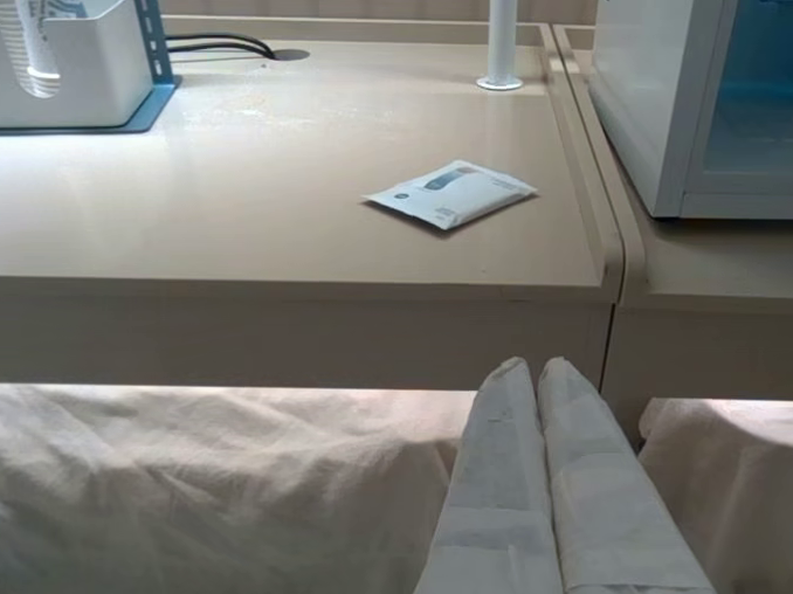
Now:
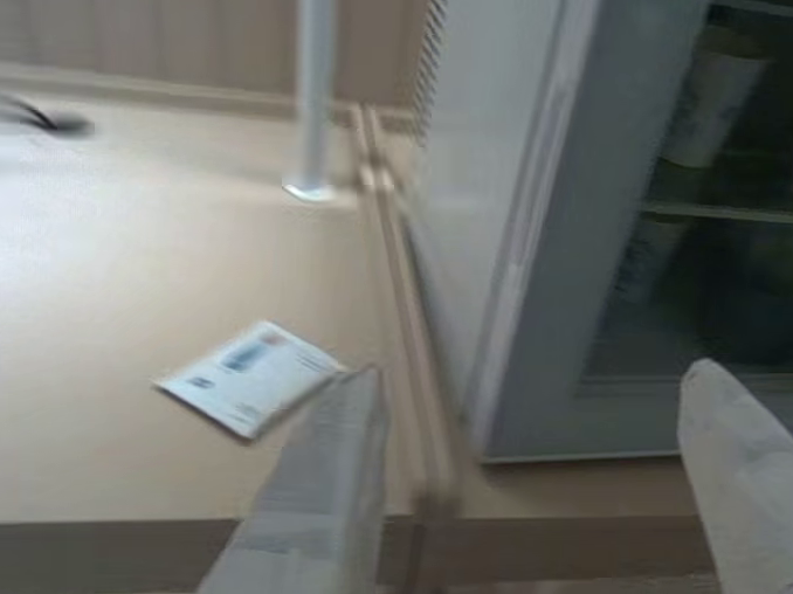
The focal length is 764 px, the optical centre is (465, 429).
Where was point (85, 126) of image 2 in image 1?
[305, 55]
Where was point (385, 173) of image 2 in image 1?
[571, 63]
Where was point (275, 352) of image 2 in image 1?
[469, 177]
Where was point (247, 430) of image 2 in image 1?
[445, 225]
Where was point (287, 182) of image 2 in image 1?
[480, 81]
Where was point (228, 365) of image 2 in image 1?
[427, 187]
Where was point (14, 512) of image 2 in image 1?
[243, 273]
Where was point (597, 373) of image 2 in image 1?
out of view
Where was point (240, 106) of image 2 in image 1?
[436, 34]
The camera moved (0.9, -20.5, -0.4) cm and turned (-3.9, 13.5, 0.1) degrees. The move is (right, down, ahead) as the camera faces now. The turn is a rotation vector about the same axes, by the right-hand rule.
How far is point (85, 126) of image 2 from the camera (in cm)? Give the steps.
In image 1: (305, 55)
Lens distortion: small
With the camera's turn undone = (305, 55) rotated by (3.9, -13.5, -0.1) degrees = (92, -47)
Shift in y = -47 − 126 = -173 px
Pixels from centre = -47 − 429 = -476 px
Depth = (focal length × move down − pixels from centre × move ahead) ÷ shift = (764 × (-20.5) − (-476) × (-0.4)) ÷ (-173) = (-15662 − 190.4) ÷ (-173) = -15852.4 ÷ (-173) = 91.6 cm
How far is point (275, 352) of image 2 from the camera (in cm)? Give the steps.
In image 1: (469, 177)
Lens distortion: small
With the camera's turn undone = (469, 177) rotated by (3.9, -13.5, -0.1) degrees = (283, 110)
Shift in y = 110 − 352 = -242 px
Pixels from centre = 110 − 429 = -319 px
Depth = (focal length × move down − pixels from centre × move ahead) ÷ shift = (764 × (-20.5) − (-319) × (-0.4)) ÷ (-242) = (-15662 − 127.6) ÷ (-242) = -15789.6 ÷ (-242) = 65.2 cm
